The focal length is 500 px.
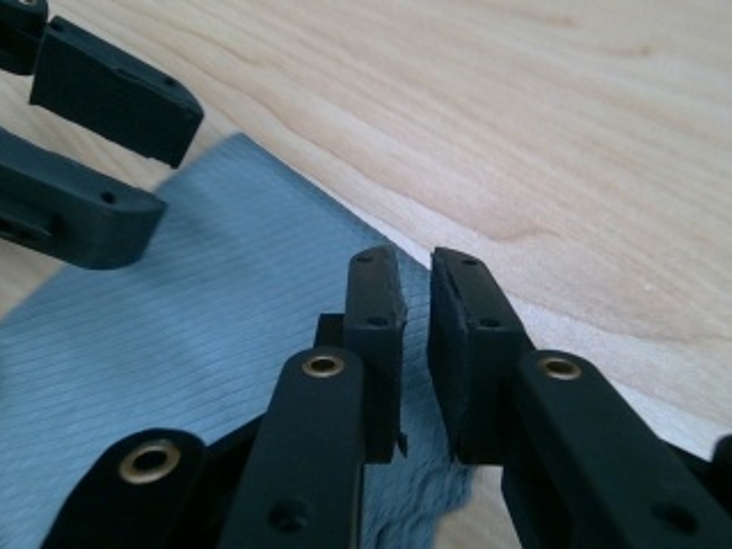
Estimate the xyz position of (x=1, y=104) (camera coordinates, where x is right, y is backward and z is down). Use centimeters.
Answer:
(-15.2, -20.7, -7.1)

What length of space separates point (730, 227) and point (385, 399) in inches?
5.07

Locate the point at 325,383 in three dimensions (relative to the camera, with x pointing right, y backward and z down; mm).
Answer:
(-5, -65, 14)

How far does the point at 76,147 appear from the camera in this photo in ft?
0.619

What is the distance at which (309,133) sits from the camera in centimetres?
18.0

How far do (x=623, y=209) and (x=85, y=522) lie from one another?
6.03 inches

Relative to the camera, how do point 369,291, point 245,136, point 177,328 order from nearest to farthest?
point 369,291, point 177,328, point 245,136

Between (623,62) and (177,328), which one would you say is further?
(623,62)

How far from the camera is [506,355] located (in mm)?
73

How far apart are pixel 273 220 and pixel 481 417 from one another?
0.101 metres

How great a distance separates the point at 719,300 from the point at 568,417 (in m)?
0.103

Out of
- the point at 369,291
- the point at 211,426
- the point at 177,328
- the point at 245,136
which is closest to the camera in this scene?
the point at 369,291

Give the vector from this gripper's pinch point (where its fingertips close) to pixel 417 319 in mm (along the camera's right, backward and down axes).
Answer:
(3, -14, 5)

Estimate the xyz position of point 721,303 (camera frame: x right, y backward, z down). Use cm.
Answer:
(9.6, -13.1, 0.8)

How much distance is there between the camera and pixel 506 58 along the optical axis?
19.2cm

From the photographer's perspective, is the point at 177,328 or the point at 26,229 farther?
the point at 177,328

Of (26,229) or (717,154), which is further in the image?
(717,154)

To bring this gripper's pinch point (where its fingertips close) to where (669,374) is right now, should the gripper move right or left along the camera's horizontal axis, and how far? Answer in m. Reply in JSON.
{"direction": "right", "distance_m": 0.066}

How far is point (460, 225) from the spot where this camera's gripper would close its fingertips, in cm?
4.9

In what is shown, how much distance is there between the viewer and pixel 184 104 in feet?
0.441

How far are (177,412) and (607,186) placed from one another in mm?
140

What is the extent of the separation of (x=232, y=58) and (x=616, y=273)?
170 mm

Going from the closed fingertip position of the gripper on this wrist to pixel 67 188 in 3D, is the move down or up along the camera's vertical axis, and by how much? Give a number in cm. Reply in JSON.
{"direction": "up", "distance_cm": 2.3}

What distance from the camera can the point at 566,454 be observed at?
5.4cm

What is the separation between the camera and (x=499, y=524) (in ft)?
0.359

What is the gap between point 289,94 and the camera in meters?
0.193

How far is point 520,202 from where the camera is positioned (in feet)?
0.509
